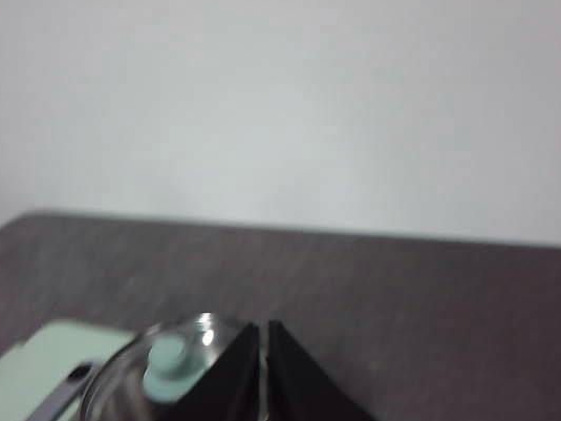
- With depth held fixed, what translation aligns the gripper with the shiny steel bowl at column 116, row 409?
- 12.0 cm left, 21.4 cm down.
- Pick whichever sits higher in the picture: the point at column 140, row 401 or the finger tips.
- The finger tips.
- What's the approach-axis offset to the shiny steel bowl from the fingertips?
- 20.8 cm.
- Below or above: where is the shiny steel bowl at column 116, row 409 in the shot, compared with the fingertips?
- Below.
